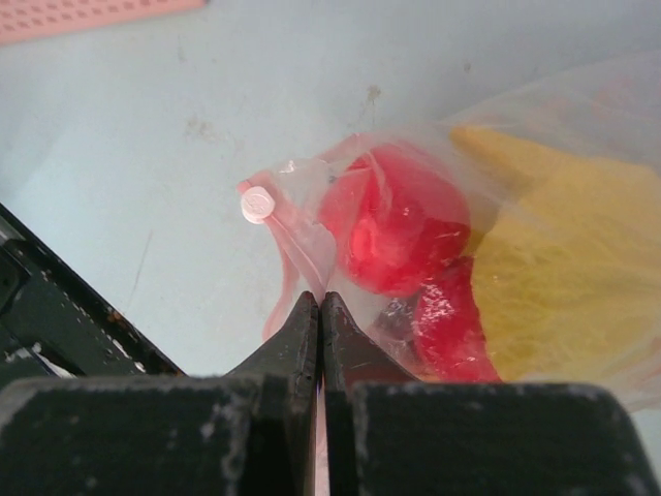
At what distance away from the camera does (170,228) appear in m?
0.366

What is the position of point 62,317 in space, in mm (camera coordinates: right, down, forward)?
(-233, 61, 379)

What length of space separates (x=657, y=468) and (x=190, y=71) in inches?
17.69

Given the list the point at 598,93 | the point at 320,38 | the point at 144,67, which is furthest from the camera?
the point at 144,67

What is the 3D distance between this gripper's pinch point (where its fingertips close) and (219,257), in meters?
0.225

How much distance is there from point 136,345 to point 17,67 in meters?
0.285

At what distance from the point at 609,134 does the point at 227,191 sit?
0.922 feet

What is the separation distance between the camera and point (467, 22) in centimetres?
33.1

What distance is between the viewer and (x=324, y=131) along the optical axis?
1.136 feet

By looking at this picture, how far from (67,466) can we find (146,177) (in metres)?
0.377

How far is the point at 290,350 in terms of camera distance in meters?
0.093

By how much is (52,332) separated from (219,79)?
0.261 m

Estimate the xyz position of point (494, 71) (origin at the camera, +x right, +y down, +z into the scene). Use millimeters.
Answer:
(119, -128, 325)

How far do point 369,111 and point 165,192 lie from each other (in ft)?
0.589

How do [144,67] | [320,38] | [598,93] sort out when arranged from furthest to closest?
[144,67], [320,38], [598,93]

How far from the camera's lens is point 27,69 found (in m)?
0.404

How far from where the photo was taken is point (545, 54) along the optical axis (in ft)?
1.046

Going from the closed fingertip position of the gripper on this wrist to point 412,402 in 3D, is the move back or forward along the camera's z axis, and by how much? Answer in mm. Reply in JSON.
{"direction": "back", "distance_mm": 116}

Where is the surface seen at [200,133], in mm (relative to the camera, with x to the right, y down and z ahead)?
(-108, -95, 366)

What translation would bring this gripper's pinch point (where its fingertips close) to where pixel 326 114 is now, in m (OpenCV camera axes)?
(0.001, -0.122, 0.198)

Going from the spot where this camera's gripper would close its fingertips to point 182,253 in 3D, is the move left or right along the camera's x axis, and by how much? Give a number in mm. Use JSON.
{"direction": "left", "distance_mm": 118}

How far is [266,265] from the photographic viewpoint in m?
0.349

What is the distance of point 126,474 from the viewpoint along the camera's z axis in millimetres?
30

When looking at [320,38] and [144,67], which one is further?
[144,67]

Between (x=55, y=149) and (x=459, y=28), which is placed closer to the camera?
(x=459, y=28)

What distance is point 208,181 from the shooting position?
36.2cm

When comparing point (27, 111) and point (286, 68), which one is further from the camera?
point (27, 111)
